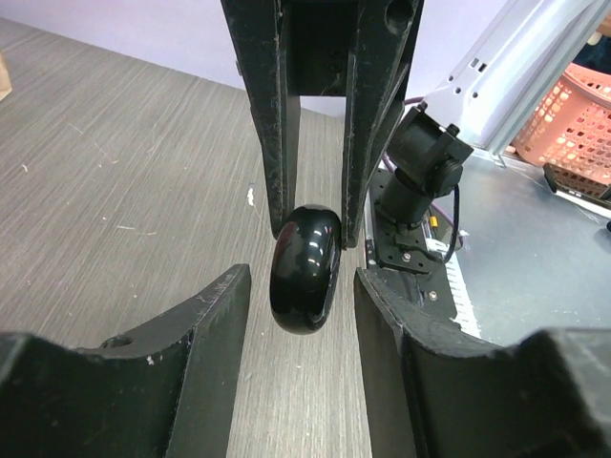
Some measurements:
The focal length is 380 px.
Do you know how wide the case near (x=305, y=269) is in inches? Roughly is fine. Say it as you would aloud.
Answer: One inch
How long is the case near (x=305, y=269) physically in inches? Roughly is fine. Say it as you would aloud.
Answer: Two inches
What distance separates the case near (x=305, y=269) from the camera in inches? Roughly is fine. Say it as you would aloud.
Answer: Five inches
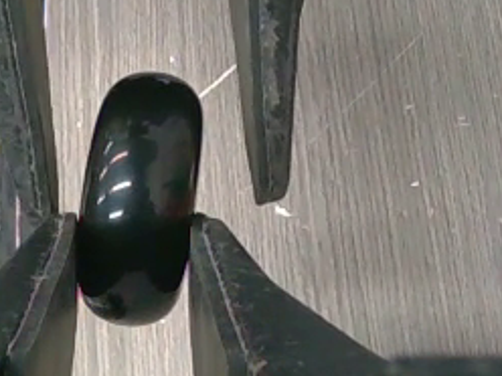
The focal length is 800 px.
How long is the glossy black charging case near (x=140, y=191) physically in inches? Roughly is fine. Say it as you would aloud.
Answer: Two inches
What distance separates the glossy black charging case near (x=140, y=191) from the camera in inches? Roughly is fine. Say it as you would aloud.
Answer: Five inches
